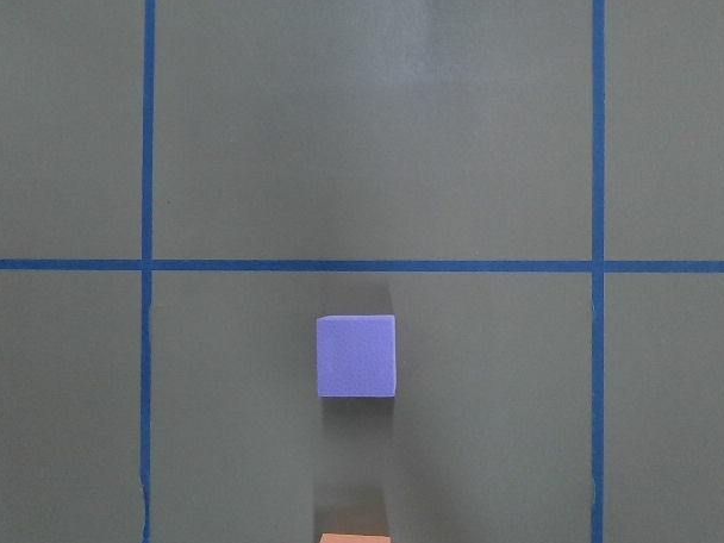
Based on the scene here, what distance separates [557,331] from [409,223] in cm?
16.0

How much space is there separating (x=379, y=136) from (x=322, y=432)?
0.884ft

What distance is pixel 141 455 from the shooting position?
0.501 m

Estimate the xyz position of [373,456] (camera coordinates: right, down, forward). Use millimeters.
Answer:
(10, 164, 486)

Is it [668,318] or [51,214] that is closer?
[668,318]

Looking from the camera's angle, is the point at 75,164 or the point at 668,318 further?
the point at 75,164

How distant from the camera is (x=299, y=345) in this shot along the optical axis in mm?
492

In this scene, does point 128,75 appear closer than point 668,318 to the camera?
No

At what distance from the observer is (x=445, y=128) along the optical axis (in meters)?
0.486

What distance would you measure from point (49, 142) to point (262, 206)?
21.2cm

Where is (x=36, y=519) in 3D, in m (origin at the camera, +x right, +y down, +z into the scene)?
(-0.304, 0.232, 0.507)

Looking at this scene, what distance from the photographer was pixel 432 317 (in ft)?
1.590

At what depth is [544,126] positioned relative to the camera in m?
0.480

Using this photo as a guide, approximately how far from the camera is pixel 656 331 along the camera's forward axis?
0.472 metres

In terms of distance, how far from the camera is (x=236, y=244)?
49.7 centimetres

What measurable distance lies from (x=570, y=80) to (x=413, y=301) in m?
0.236

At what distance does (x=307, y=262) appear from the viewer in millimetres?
493

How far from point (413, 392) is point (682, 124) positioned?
32.7 cm

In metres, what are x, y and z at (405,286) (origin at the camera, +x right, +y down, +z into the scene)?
(0.038, 0.013, 0.486)

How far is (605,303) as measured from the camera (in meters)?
0.475

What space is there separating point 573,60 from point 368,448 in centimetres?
38.4
